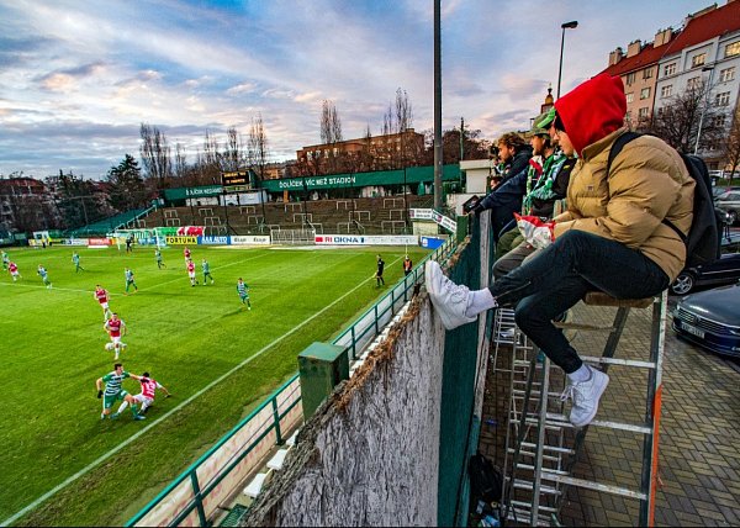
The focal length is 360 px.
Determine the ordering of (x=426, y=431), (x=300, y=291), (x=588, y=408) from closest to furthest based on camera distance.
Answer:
(x=426, y=431) < (x=588, y=408) < (x=300, y=291)

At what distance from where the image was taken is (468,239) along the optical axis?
383cm

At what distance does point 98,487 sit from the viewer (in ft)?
21.5

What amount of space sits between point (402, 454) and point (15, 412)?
12.3m

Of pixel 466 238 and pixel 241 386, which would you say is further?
pixel 241 386

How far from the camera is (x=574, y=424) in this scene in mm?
2672

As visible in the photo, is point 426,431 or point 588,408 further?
point 588,408

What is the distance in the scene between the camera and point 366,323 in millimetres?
11039

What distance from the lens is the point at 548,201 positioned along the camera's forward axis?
4301mm

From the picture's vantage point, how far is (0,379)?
11047mm

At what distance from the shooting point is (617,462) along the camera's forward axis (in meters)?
5.31

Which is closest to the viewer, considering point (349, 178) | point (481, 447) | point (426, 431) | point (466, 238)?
point (426, 431)

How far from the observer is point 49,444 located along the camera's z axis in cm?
787

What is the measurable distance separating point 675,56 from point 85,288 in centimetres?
6634

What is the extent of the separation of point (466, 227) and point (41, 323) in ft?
65.5

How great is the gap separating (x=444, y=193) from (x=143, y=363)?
3293 cm

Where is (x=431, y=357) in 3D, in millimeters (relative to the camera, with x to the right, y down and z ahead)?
(368, 562, 2156)

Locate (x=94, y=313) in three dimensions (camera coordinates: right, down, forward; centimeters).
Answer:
(-1317, 239, 1708)

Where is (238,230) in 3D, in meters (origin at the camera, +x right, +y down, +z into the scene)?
(-17.00, -4.39, 46.28)

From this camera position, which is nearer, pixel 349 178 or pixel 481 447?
pixel 481 447

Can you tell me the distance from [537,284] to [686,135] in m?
41.5

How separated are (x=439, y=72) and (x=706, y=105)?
3536 centimetres

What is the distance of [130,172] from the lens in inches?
2864
